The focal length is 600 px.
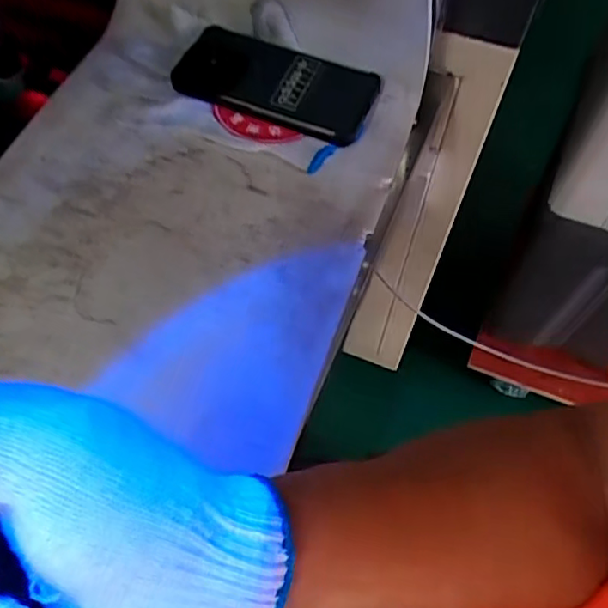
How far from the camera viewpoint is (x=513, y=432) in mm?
329

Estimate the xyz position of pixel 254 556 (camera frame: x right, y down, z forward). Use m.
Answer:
(-0.017, 0.085, 0.204)

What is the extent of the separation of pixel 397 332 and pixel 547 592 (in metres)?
0.772

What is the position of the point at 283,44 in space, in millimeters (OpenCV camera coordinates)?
(-17, -224, 522)

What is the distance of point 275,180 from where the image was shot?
1.573 feet

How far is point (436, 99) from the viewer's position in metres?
0.582

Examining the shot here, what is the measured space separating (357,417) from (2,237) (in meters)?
0.798

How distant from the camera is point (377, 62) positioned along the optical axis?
503 mm

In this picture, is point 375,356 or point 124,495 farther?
point 375,356

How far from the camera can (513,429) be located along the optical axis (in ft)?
1.091

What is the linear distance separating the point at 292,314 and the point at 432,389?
0.772 meters

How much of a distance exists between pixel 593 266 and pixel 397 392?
42.0 cm

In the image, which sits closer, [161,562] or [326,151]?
[161,562]

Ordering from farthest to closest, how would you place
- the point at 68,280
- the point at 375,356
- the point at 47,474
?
the point at 375,356, the point at 68,280, the point at 47,474

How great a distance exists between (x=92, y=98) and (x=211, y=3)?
140 millimetres

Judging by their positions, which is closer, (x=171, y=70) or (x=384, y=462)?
(x=384, y=462)

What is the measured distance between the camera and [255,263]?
0.444 meters

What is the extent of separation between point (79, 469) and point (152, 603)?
0.051 m

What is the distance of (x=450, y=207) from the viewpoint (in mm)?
734

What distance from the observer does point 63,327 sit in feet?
1.339

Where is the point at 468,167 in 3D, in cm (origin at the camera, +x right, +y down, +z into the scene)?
(18.4, -15.3, 67.6)

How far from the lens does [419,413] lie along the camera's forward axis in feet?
3.696

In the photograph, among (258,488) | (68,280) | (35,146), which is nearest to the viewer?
(258,488)
